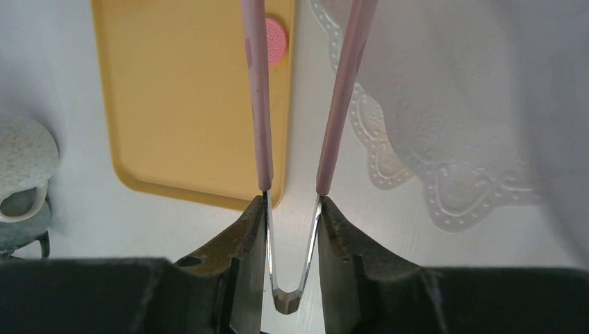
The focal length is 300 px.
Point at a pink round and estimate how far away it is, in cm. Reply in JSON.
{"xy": [275, 31], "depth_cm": 27.7}
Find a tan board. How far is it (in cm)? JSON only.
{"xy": [170, 42], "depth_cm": 31.3}
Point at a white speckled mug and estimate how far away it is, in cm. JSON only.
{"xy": [29, 156], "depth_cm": 34.8}
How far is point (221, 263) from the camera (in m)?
0.070
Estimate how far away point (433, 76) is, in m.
0.262
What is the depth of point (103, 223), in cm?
41.8
